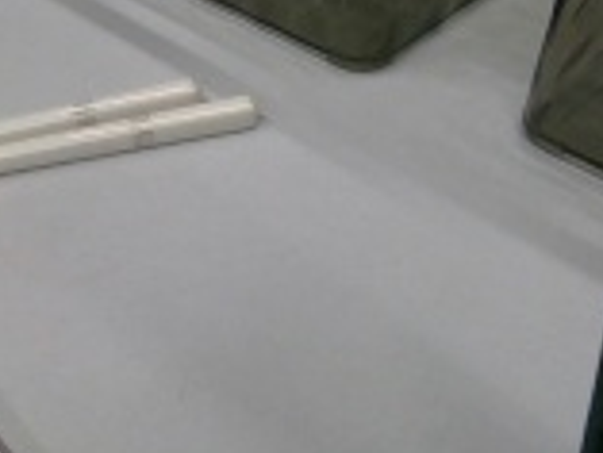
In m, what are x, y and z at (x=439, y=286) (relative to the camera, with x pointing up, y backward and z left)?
(-0.013, -0.191, -0.028)

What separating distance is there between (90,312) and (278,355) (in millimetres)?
42

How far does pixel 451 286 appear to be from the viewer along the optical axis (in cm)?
19.1

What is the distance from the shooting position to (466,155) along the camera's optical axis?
0.725 feet

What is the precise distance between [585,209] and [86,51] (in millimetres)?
144

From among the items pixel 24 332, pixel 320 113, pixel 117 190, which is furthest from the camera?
pixel 320 113

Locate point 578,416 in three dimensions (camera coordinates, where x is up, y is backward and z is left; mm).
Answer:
(-36, -169, -50)

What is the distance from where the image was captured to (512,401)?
0.559 ft

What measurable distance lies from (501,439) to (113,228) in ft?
0.316

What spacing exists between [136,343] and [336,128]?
8.4cm

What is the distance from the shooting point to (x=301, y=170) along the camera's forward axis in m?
0.215

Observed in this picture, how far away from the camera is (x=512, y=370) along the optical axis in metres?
0.175

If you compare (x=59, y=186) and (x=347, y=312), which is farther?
(x=59, y=186)

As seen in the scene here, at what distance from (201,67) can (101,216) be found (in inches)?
2.55

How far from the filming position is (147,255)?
0.634 ft

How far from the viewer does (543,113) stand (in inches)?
8.72

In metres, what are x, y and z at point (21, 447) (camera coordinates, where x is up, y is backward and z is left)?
(-0.044, -0.156, 0.055)

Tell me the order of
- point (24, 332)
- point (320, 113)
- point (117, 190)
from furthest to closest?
point (320, 113) > point (117, 190) > point (24, 332)

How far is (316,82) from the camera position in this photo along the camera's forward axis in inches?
9.48

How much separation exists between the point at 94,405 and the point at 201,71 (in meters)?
0.115

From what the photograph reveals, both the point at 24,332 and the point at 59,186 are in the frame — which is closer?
the point at 24,332

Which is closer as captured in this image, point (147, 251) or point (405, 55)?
point (147, 251)

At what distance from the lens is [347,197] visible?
0.687 feet
